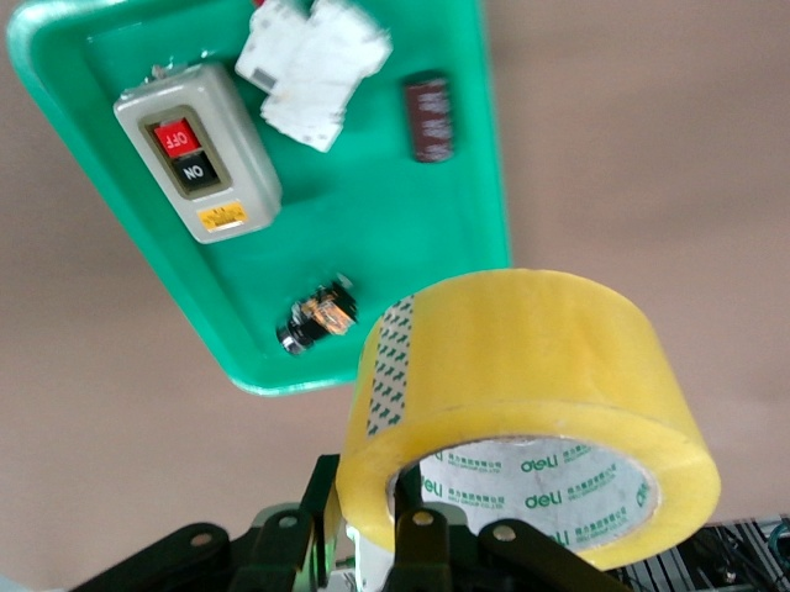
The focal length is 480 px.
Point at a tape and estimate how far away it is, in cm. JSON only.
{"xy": [531, 370], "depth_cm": 11.1}
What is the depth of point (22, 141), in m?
0.324
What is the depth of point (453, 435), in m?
0.114
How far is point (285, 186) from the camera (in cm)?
35.0
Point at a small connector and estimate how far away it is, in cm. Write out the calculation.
Position in the image: (319, 317)
Edges: (279, 341), (352, 298)
Size in the image = sqrt((352 - 279)**2 + (341 - 298)**2) = 85 px
Actual size ~ 7.3 cm
Depth = focal length * actual size / size in the image = 480 * 7.3 / 85 = 41.2 cm
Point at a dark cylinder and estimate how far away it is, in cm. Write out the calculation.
Position in the image: (427, 117)
Edges: (423, 72), (435, 162)
Size in the image = sqrt((435 - 423)**2 + (162 - 72)**2) = 91 px
Actual size ~ 5.5 cm
Depth = focal length * actual size / size in the image = 480 * 5.5 / 91 = 29.0 cm
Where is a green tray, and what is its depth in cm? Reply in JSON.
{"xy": [370, 210], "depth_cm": 36.5}
